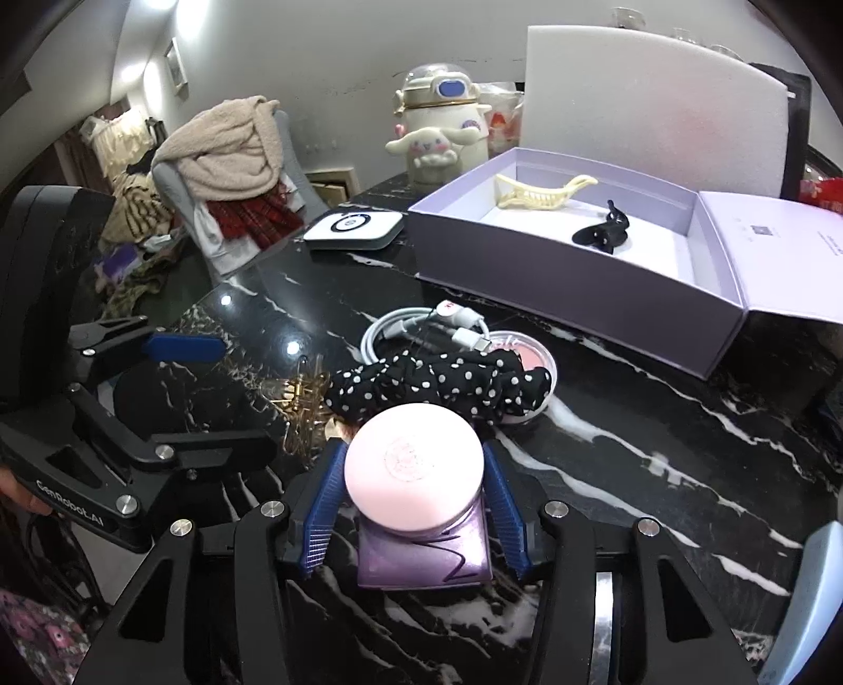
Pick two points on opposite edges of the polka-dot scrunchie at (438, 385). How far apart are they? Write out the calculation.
Real size ≈ 10.2 cm
Edge pixels: (323, 401), (551, 377)
Size in pixels = sqrt((551 - 323)^2 + (401 - 377)^2) = 229 px
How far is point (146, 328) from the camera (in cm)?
15.1
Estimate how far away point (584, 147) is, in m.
0.292
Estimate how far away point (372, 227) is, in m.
0.285
